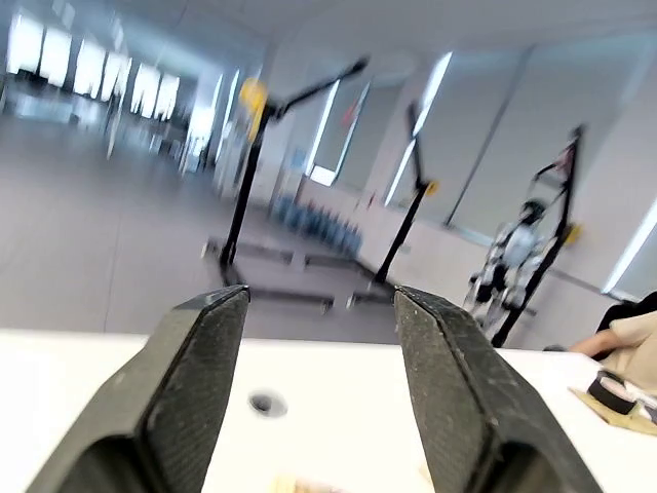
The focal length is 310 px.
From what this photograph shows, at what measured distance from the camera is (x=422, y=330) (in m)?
0.08

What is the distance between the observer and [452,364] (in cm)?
6.3

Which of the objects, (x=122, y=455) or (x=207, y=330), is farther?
(x=207, y=330)

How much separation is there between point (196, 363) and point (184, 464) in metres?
0.02

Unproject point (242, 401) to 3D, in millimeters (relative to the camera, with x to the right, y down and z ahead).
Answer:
(-122, 188, 440)

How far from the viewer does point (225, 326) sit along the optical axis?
8.1cm

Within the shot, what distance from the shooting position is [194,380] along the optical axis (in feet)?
0.21

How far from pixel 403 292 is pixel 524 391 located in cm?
4.1

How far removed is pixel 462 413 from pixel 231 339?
5.9 cm

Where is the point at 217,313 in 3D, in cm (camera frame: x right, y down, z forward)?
(-2.8, 1.1, 7.6)

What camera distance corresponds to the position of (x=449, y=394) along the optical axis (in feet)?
0.21

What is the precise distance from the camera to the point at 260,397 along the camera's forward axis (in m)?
0.45

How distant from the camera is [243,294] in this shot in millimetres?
94

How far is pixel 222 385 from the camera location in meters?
0.08

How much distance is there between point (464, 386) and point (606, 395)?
1025mm

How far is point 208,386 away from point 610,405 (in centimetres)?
105.3

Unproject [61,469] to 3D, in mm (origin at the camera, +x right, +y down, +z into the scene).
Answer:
(-40, 30, 46)

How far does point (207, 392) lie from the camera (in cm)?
7.0

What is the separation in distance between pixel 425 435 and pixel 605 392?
3.323ft
